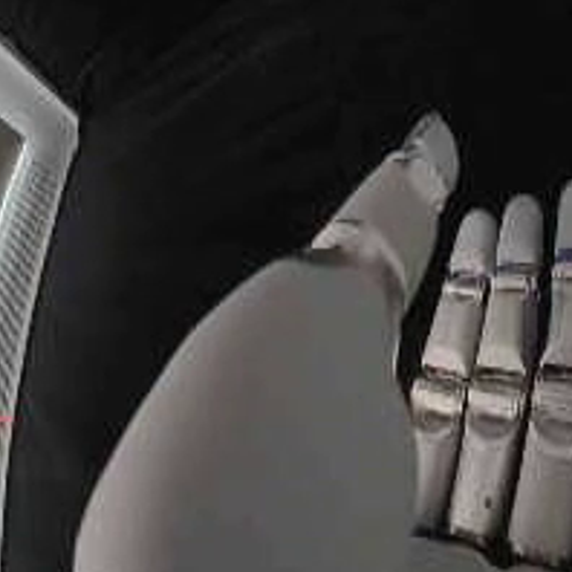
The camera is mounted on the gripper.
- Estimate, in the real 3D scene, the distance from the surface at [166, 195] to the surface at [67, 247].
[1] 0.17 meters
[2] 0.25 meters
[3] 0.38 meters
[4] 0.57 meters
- 4
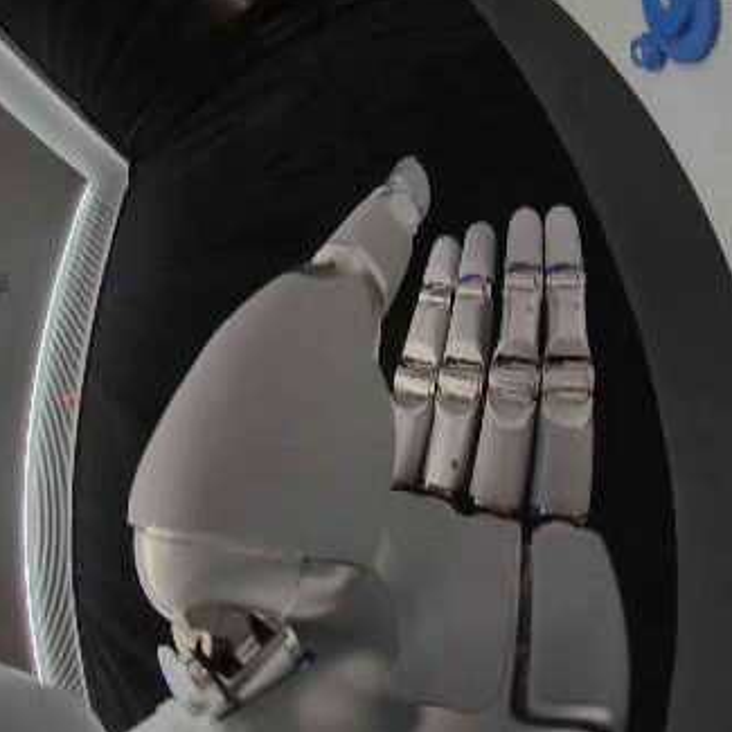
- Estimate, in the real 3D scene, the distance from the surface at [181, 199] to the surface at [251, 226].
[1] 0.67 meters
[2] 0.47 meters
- 2
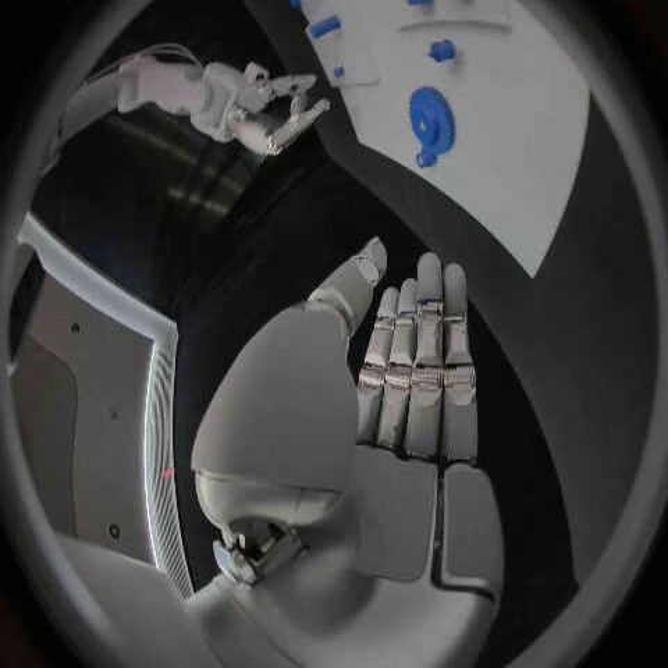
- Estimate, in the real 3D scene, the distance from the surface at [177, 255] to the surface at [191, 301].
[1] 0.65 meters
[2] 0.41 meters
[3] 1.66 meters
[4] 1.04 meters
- 2
